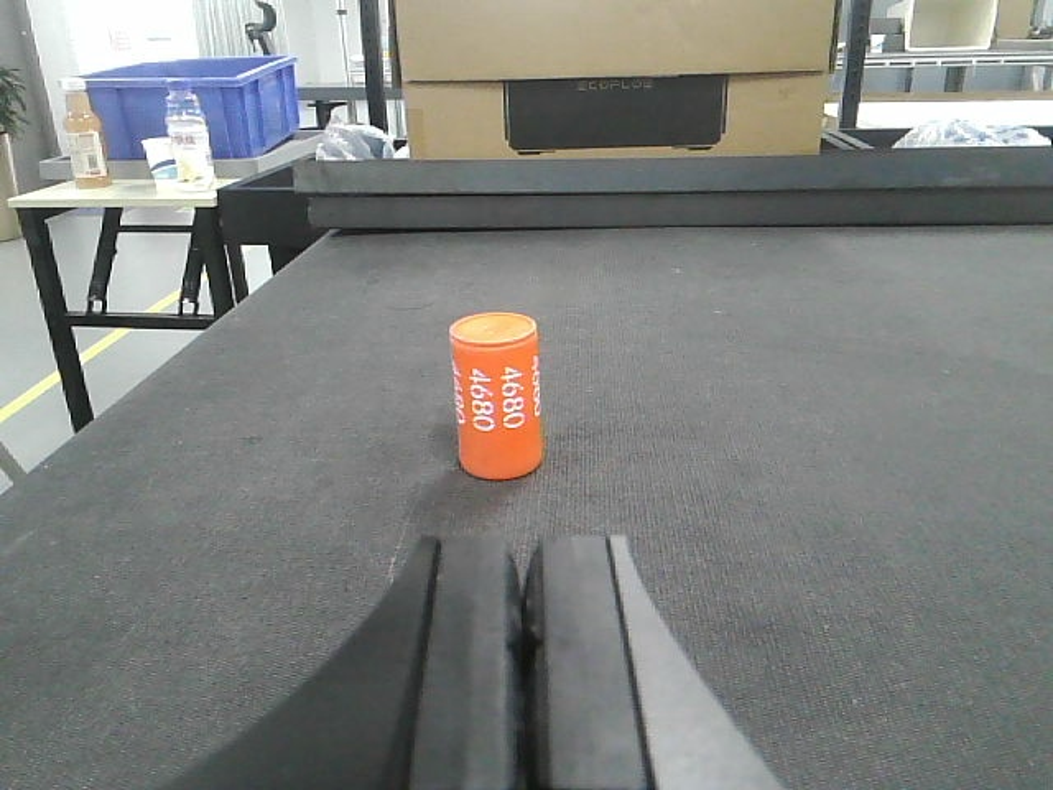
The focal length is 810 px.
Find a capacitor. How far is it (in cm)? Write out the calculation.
Pixel: (496, 397)
Edges: (493, 313), (501, 479)
Span in the image = √((501 − 493)² + (479 − 313)²) = 166 px
Real span ≈ 8.8 cm
Depth = focal length × real span / span in the image = 810 × 8.8 / 166 = 42.9 cm
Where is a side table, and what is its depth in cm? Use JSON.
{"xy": [101, 193], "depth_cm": 144.5}
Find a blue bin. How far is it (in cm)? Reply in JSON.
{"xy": [250, 116], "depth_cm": 153.7}
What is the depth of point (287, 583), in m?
0.357
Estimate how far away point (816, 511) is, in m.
0.395
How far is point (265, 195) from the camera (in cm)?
133.5
